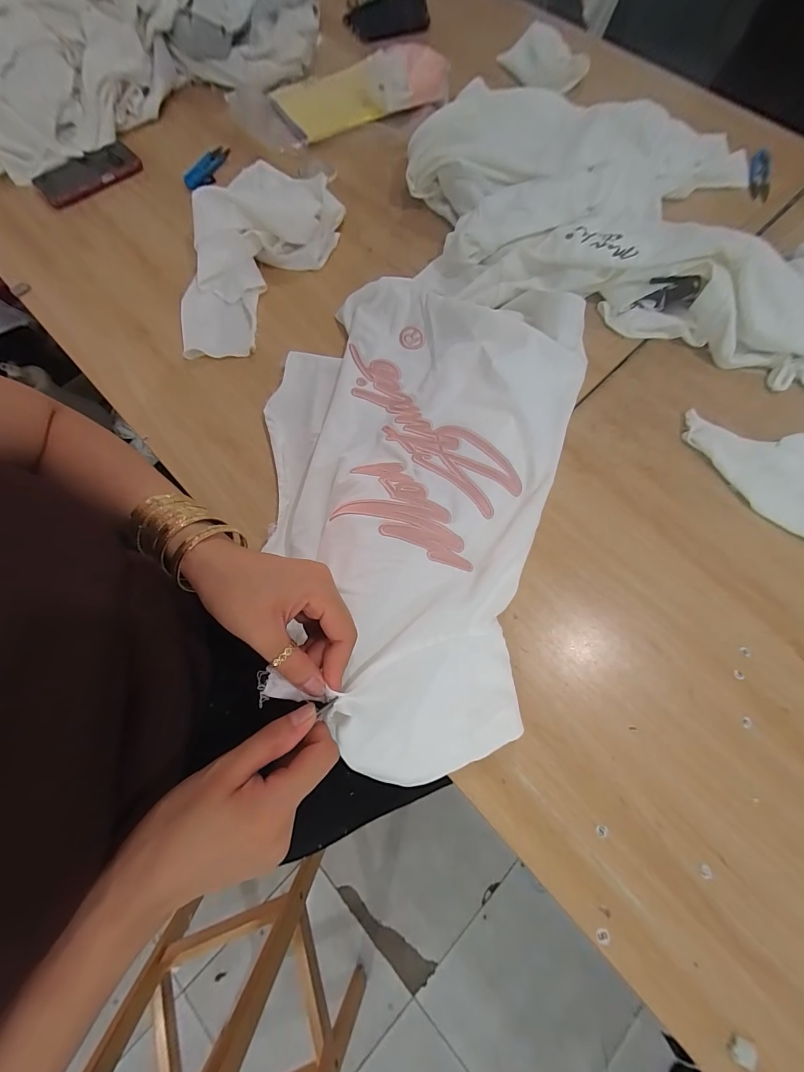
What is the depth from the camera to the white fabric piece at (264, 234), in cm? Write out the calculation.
Edge pixels: (249, 165), (249, 356)
Physical size across the view ≈ 27.4 cm
Apparent size = 356 - 165 = 191 px
Focal length ≈ 360 px
Depth = focal length × physical size / apparent size = 360 × 27.4 / 191 = 51.6 cm
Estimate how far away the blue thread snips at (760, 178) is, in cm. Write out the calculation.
Edge pixels: (763, 148), (761, 202)
Physical size across the view ≈ 8.9 cm
Apparent size = √((763 - 761)² + (202 - 148)²) = 54 px
Depth = focal length × physical size / apparent size = 360 × 8.9 / 54 = 59.3 cm
